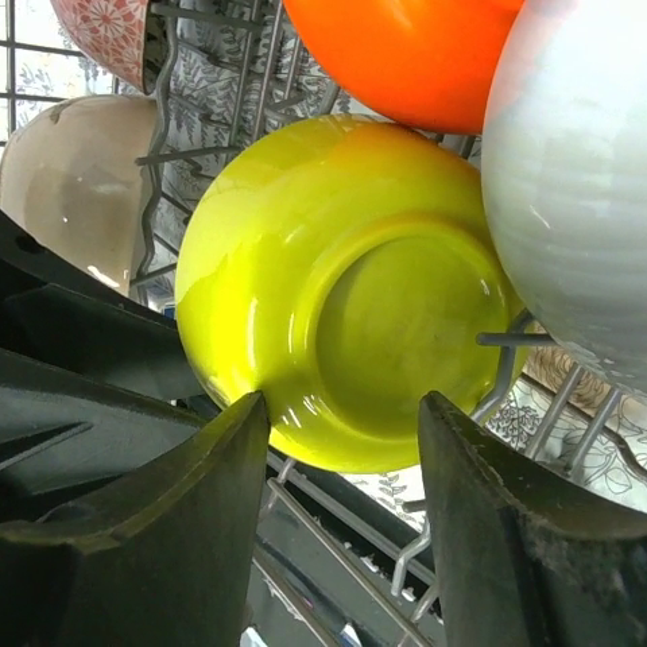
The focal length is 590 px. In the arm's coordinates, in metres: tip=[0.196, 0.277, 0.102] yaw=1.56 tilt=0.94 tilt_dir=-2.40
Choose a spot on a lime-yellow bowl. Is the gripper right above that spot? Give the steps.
Lime-yellow bowl: pixel (345, 289)
Going straight down, the gripper lands at: (342, 401)
Error right in the picture ~ 0.001 m
Error up in the picture ~ 0.029 m
Picture right, in the arm's axes = (cos(yaw), sin(yaw)) = (cos(1.56), sin(1.56)) = (0.011, 1.000)
Picture up, in the arm's axes = (-sin(yaw), cos(yaw)) = (-1.000, 0.011)
Move = error right * picture right + error up * picture up = 0.001 * (0.011, 1.000) + 0.029 * (-1.000, 0.011) = (-0.029, 0.001) m
Goal = tip + move = (0.196, 0.277) + (-0.029, 0.001) = (0.167, 0.278) m
Distance to move = sqrt((-0.029)**2 + 0.001**2) = 0.029 m
Lined up (within 0.02 m)? 0.029 >= 0.02, so no
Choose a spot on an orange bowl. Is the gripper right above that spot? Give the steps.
Orange bowl: pixel (409, 53)
Going straight down, the gripper lands at: (342, 401)
Error right in the picture ~ 0.008 m
Error up in the picture ~ 0.083 m
Picture right, in the arm's axes = (cos(yaw), sin(yaw)) = (cos(1.56), sin(1.56)) = (0.011, 1.000)
Picture up, in the arm's axes = (-sin(yaw), cos(yaw)) = (-1.000, 0.011)
Move = error right * picture right + error up * picture up = 0.008 * (0.011, 1.000) + 0.083 * (-1.000, 0.011) = (-0.083, 0.009) m
Goal = tip + move = (0.196, 0.277) + (-0.083, 0.009) = (0.113, 0.286) m
Distance to move = sqrt((-0.083)**2 + 0.009**2) = 0.083 m
Lined up (within 0.02 m)? 0.083 >= 0.02, so no
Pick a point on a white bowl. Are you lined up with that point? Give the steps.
White bowl: pixel (72, 192)
Going straight down, the gripper lands at: (342, 401)
Error right in the picture ~ -0.166 m
Error up in the picture ~ 0.052 m
Picture right, in the arm's axes = (cos(yaw), sin(yaw)) = (cos(1.56), sin(1.56)) = (0.011, 1.000)
Picture up, in the arm's axes = (-sin(yaw), cos(yaw)) = (-1.000, 0.011)
Move = error right * picture right + error up * picture up = -0.166 * (0.011, 1.000) + 0.052 * (-1.000, 0.011) = (-0.054, -0.165) m
Goal = tip + move = (0.196, 0.277) + (-0.054, -0.165) = (0.142, 0.112) m
Distance to move = sqrt((-0.054)**2 + (-0.165)**2) = 0.174 m
Lined up (within 0.02 m)? 0.174 >= 0.02, so no
